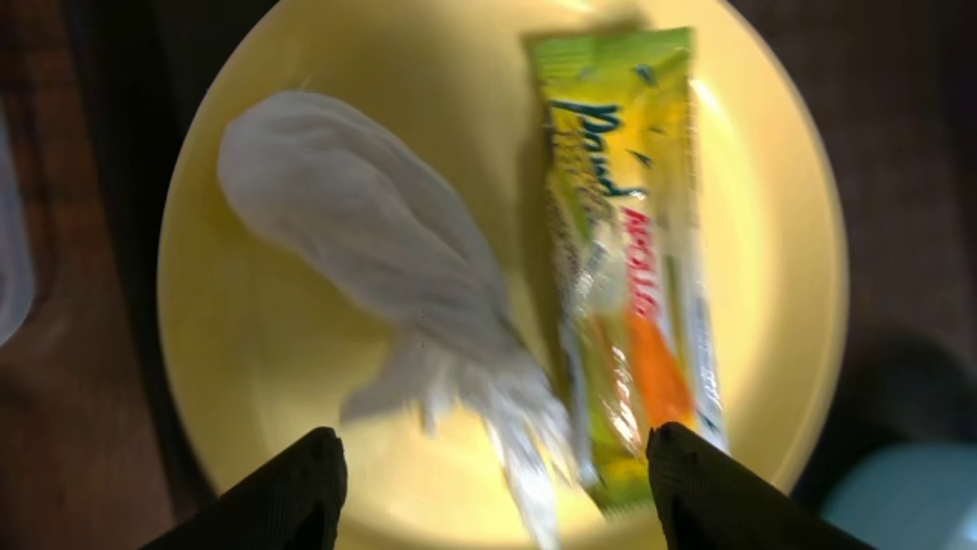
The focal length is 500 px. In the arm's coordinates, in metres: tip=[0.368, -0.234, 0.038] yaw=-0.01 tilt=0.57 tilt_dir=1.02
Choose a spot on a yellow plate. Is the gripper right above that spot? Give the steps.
Yellow plate: at (272, 349)
Going straight down, the gripper lands at: (445, 406)
Error right in the image ≈ -0.042 m
Error up in the image ≈ 0.017 m
Image right, in the arm's axes = (cos(yaw), sin(yaw)) = (cos(-0.01), sin(-0.01)) = (1.000, -0.010)
Image up, in the arm's axes = (-sin(yaw), cos(yaw)) = (0.010, 1.000)
Move = error right × image right + error up × image up = -0.042 × (1.000, -0.010) + 0.017 × (0.010, 1.000) = (-0.042, 0.017) m
New position = tip + move = (0.368, -0.234) + (-0.042, 0.017) = (0.326, -0.217) m
Length of the move = √((-0.042)² + 0.017²) = 0.045 m
Lined up (within 0.02 m)? 0.045 ≥ 0.02, so no
